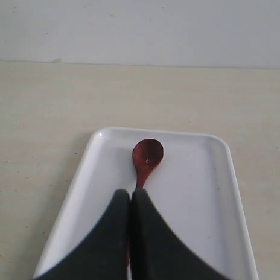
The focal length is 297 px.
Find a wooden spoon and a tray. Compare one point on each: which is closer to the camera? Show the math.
Wooden spoon: pixel (147, 156), depth: about 38.9 cm
Tray: pixel (207, 198), depth: about 34.9 cm
Compare the depths: 34.9 < 38.9
Closer to the camera: tray
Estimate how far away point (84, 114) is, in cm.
49.4
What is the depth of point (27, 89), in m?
0.563
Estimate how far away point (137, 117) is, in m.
0.486
